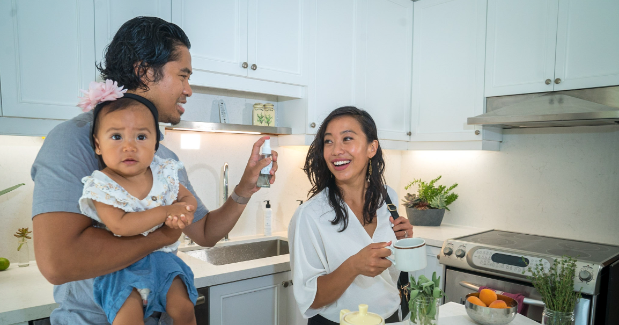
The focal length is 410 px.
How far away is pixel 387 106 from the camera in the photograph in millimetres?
3014

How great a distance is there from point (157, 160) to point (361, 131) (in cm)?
86

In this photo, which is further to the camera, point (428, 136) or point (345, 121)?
point (428, 136)

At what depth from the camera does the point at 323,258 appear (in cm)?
151

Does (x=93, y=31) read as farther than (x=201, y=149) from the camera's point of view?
No

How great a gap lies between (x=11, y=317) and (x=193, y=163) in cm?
125

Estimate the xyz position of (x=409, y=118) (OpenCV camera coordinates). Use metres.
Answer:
(0.79, -0.34, 3.19)

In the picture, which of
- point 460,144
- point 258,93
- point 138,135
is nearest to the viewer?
point 138,135

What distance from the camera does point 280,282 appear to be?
2131mm

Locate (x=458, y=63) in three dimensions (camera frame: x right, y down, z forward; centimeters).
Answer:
(108, -71, 292)

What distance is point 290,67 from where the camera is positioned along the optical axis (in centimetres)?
246

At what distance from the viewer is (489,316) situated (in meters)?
1.27

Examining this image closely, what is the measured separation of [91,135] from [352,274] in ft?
2.85

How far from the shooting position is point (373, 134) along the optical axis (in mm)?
1743

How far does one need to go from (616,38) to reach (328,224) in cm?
203

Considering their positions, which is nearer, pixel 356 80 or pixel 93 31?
pixel 93 31

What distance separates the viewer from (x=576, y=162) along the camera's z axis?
2.69 m

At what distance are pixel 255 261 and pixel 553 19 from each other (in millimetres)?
2294

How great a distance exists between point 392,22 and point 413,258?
2.42 meters

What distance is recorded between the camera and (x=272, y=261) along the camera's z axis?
6.95 ft

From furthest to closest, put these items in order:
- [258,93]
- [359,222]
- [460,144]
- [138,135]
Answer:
[460,144] > [258,93] > [359,222] > [138,135]

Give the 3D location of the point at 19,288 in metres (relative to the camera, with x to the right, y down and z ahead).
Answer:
(-1.18, 0.51, 1.65)

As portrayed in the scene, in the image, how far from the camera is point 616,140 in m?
2.54
